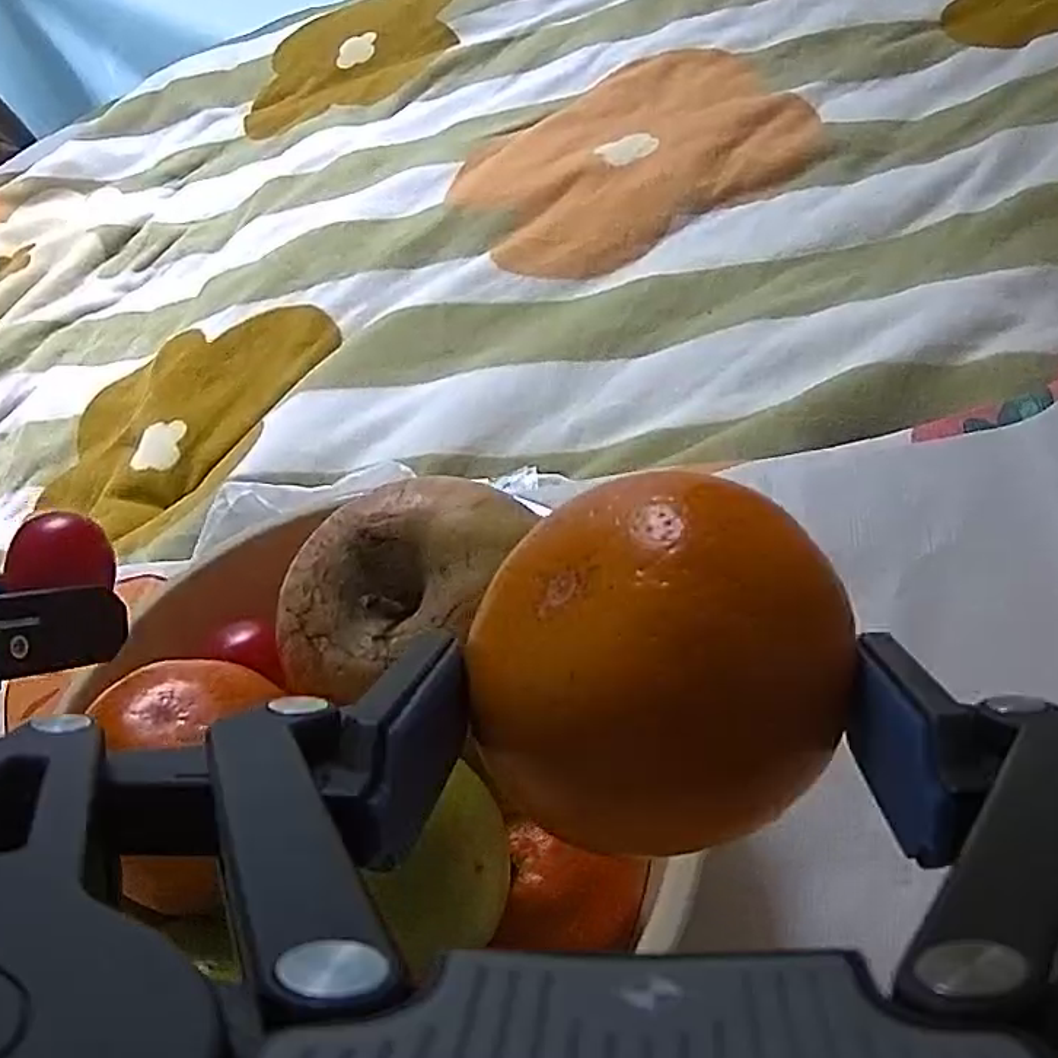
Moving the orange at [662, 643] and the tomato at [54, 550] only sideways so that one eclipses the other as seen from the camera, which does the eclipsing, the orange at [662, 643] or the tomato at [54, 550]?
(A) the tomato
(B) the orange
Answer: B
Which direction should the tomato at [54, 550] be pushed, away from the camera or toward the camera, so it ends up the same distance from the lens as the orange at [662, 643]?
(A) away from the camera
(B) toward the camera
Answer: B
If a robot sorting these two by position mixed up its rule and ordered them left-to-right instead of right-to-left, which comes first, the orange at [662, 643] or the tomato at [54, 550]?
(A) the tomato
(B) the orange
Answer: A
Looking through the back of a transparency of this image, is the tomato at [54, 550] on the right or left of the orange at [662, 643]?
(A) left
(B) right
Answer: B
